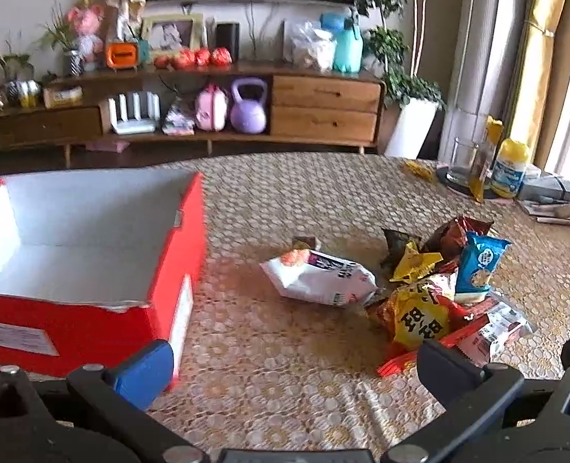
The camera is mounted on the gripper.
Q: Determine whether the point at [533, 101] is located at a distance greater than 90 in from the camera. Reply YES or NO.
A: NO.
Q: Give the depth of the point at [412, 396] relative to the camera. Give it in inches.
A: 11.8 in.
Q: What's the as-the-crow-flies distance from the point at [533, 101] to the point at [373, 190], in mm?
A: 1390 mm.
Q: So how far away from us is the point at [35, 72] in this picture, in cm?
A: 179.5 cm.
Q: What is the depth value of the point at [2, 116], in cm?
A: 159.3 cm.
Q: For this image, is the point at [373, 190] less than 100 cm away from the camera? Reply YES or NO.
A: YES.
